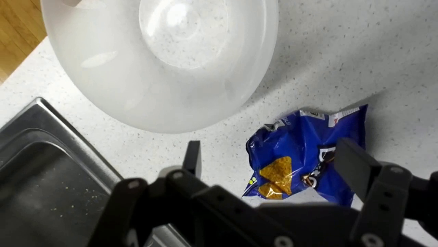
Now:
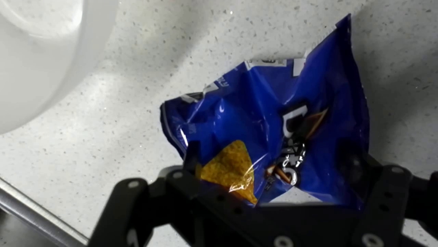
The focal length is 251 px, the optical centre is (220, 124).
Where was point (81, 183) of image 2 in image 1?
[158, 161]
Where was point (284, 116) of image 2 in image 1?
[320, 149]
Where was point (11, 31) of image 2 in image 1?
[155, 60]
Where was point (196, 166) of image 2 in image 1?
on the gripper
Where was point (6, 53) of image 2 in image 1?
[154, 75]
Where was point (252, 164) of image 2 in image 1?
[292, 171]
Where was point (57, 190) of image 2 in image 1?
[137, 162]
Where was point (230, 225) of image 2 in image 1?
on the gripper
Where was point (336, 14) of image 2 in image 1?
[357, 95]
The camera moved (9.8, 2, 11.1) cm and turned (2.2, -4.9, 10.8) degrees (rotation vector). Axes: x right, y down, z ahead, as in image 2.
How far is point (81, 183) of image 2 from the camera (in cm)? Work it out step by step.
Match in image 1: (158, 161)
Lens distortion: small
Without the rotation = (158, 161) rotated by (-2.2, 4.9, -10.8) degrees = (189, 179)
Shift in x = 189 − 81 = 108 px
Pixels from centre = 189 − 220 = -31 px
Depth = (focal length × move right − pixels from centre × move ahead) ÷ shift = (251 × 9.8 − (-31) × 11.1) ÷ 108 = (2459.8 − (-344.1)) ÷ 108 = 2803.9 ÷ 108 = 26.0 cm
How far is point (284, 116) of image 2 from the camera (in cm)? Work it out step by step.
Match in image 1: (320, 149)
Lens distortion: small
Without the rotation = (320, 149) rotated by (-2.2, 4.9, -10.8) degrees = (350, 138)
Shift in x = 350 − 284 = 66 px
Pixels from centre = 350 − 220 = 130 px
Depth = (focal length × move right − pixels from centre × move ahead) ÷ shift = (251 × 9.8 − 130 × 11.1) ÷ 66 = (2459.8 − 1443) ÷ 66 = 1016.8 ÷ 66 = 15.4 cm
